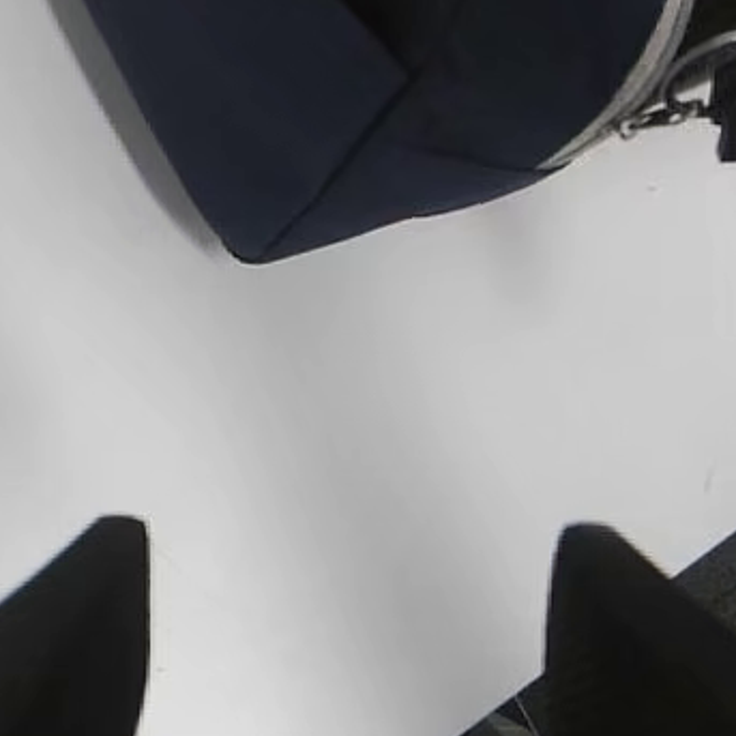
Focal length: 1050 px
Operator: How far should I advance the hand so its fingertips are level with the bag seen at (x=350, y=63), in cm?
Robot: 15.9 cm
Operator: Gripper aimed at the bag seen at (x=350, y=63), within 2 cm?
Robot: No
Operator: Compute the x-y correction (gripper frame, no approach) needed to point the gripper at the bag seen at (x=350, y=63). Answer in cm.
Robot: 0.1 cm to the left / 5.1 cm up
